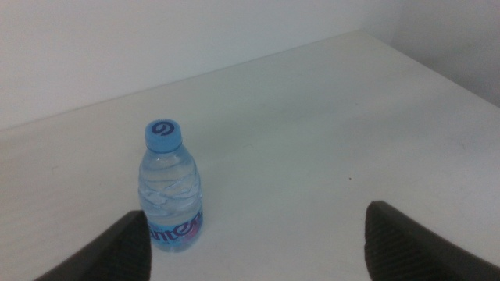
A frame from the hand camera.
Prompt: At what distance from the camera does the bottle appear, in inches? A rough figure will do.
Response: 13 inches

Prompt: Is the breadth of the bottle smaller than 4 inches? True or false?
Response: true

